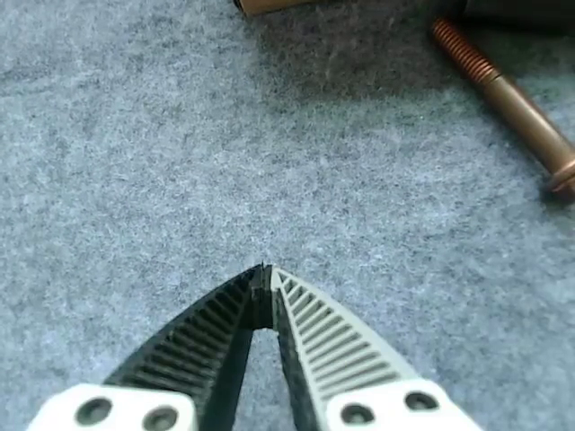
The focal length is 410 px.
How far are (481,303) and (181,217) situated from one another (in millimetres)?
101

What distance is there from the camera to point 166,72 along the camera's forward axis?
0.486 feet

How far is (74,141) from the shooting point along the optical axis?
0.489 ft

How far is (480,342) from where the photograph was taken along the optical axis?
0.13 meters

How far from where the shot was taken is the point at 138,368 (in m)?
0.09

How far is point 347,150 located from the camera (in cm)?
13.7

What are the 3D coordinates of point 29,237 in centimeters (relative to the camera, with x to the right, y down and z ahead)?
(-9.0, 1.0, 14.6)

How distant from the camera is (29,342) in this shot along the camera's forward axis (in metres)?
0.14

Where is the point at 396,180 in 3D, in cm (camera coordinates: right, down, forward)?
(3.8, -1.0, 13.4)

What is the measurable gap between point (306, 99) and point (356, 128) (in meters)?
0.02

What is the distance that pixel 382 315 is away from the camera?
13.0cm

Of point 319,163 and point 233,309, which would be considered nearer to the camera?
point 233,309

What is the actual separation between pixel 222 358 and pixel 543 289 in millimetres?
101

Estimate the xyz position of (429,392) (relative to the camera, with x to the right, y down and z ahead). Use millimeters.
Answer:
(27, 33, 75)

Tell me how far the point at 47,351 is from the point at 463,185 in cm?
15.1

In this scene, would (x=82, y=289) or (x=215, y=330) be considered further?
(x=82, y=289)

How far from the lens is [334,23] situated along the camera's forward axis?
143mm

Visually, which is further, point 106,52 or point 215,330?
point 106,52

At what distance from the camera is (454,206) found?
0.431ft

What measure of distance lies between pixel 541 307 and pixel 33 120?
0.18 m

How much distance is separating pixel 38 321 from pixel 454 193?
14.8 centimetres
